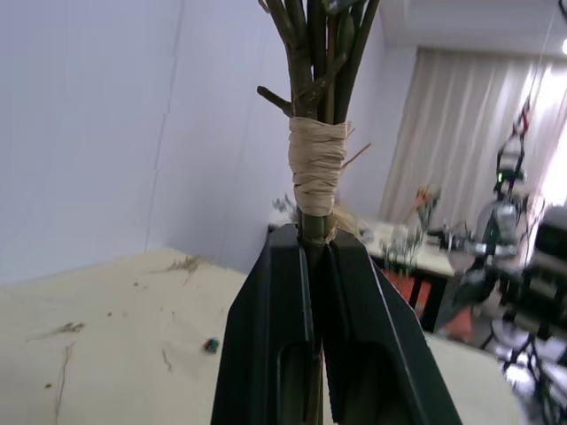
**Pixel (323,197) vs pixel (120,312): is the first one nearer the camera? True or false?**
true

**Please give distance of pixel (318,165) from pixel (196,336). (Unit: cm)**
46.6 centimetres

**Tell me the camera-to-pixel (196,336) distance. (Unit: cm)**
48.7 centimetres

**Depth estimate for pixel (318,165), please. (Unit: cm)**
7.8 centimetres

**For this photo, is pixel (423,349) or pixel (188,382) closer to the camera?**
pixel (423,349)

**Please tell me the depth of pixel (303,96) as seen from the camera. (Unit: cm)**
7.6 centimetres

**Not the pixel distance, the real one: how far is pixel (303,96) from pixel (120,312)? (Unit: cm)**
52.2 centimetres

